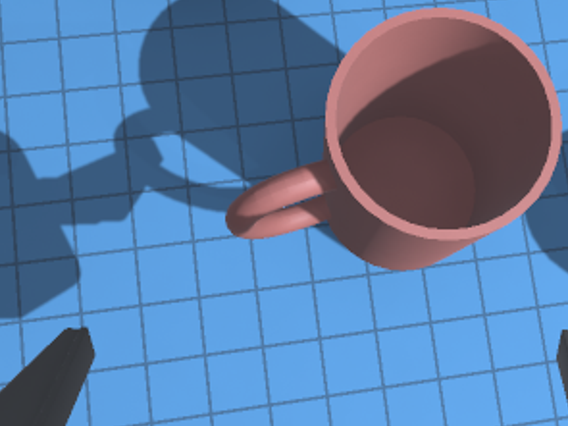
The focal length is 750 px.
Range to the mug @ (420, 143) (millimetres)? 321 mm, roughly.
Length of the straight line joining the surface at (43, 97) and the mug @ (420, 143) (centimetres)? It's about 16.1 cm.
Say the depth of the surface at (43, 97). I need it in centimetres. It's roughly 33.4 cm from the lens.
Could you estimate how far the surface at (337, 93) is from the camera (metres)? That's 0.216 m.
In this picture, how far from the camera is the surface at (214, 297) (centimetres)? I'd say 31.9 cm.
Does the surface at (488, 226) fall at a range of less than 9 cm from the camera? no
